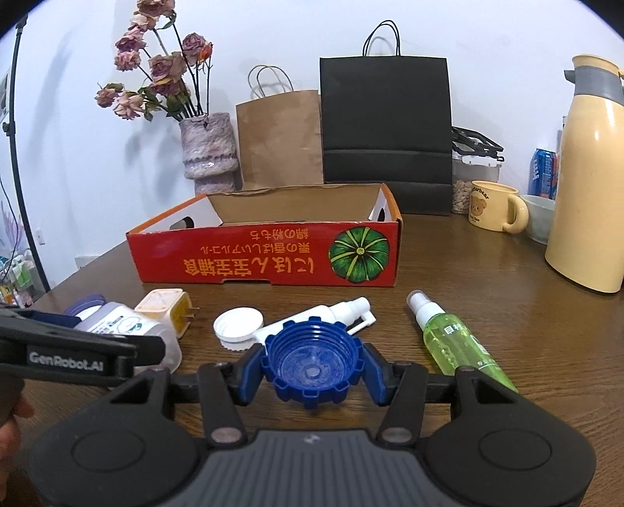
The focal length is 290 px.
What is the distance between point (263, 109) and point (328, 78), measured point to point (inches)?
About 7.0 inches
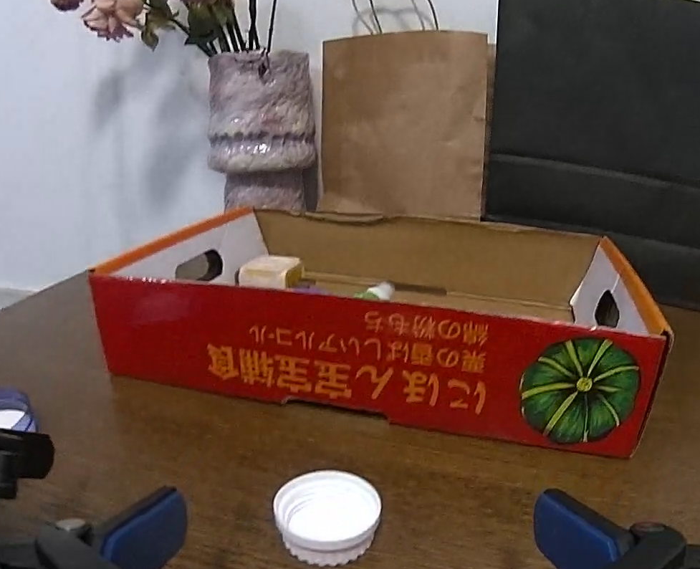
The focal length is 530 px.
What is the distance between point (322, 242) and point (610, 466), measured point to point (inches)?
About 13.1 inches
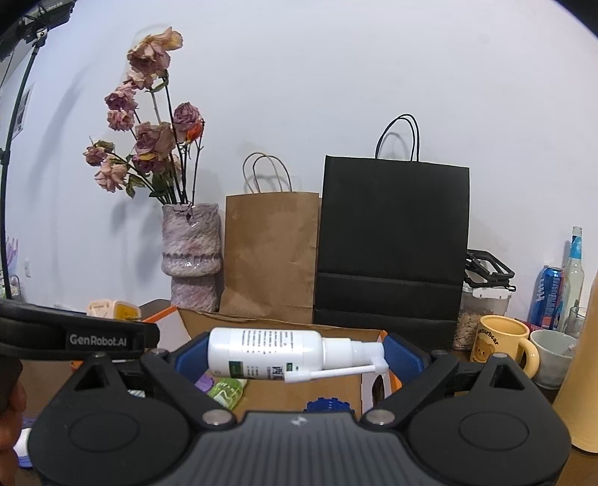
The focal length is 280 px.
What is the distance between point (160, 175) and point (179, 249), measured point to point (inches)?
About 5.9 inches
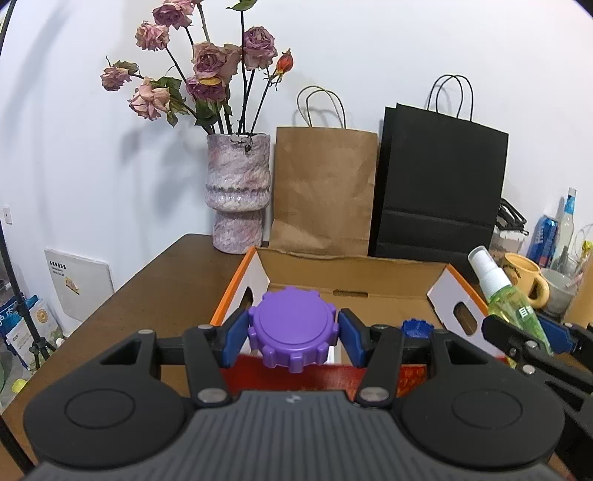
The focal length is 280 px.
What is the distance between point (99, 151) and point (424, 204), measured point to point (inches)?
About 33.3 inches
